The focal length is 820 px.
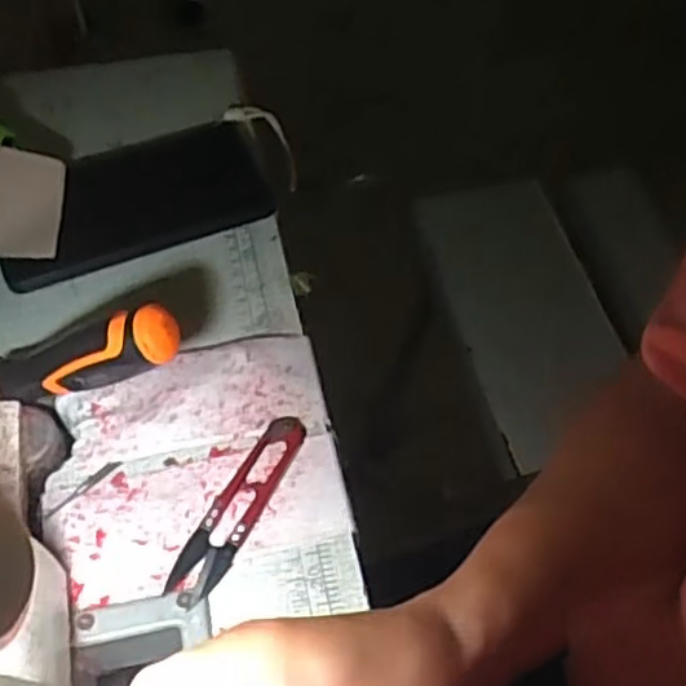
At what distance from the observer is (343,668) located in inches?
9.78

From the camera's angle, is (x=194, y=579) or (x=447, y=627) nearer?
(x=447, y=627)

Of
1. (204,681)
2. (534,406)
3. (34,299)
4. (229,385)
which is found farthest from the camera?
(534,406)

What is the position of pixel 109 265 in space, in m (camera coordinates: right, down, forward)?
(-0.137, -0.045, 0.483)

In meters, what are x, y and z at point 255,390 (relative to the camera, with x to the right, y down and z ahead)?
(-0.046, 0.025, 0.433)

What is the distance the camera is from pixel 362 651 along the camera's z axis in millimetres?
253

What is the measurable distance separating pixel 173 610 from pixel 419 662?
157 mm

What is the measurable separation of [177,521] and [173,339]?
0.09 meters

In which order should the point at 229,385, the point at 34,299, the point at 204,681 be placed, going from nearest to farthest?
the point at 204,681 → the point at 229,385 → the point at 34,299

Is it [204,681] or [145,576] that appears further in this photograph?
[145,576]

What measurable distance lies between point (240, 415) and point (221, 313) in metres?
0.07

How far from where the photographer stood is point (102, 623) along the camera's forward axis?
1.207 ft

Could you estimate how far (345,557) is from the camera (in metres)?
0.39

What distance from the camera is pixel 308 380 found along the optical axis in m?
0.44

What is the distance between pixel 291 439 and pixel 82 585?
121 millimetres

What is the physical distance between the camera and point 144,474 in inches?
16.15

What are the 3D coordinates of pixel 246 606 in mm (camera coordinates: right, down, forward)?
(-45, 123, 379)

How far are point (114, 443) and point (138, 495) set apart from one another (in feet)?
0.10

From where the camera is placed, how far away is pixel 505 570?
0.945 ft

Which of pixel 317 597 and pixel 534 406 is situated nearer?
pixel 317 597

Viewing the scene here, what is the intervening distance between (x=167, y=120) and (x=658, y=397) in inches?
14.75

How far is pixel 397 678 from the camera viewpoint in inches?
9.79

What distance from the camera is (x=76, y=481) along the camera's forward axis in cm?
40.9
